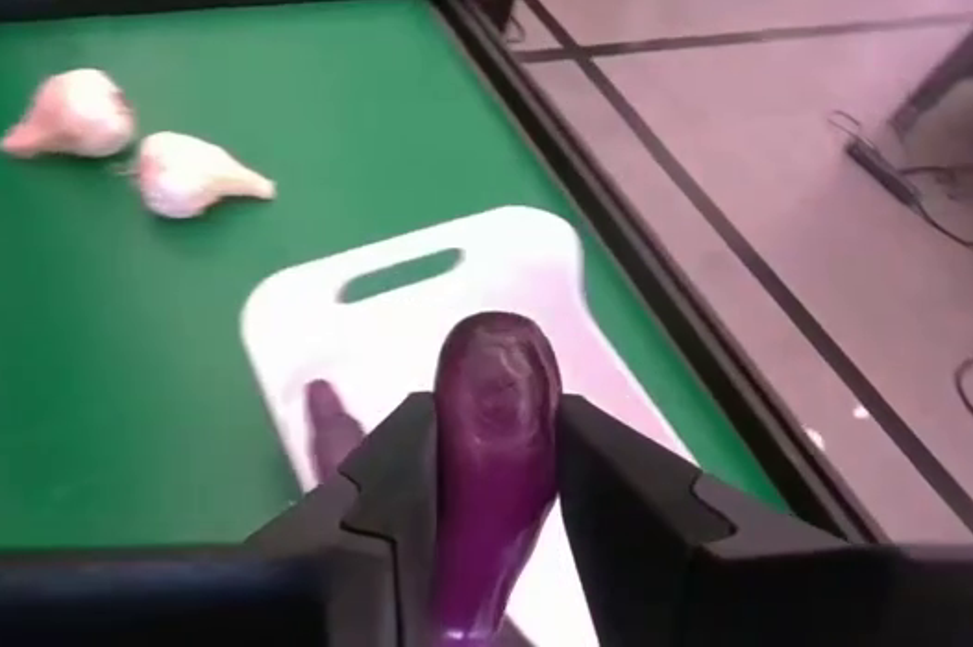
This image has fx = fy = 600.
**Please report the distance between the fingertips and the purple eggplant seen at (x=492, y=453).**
That's about 1.2 cm.

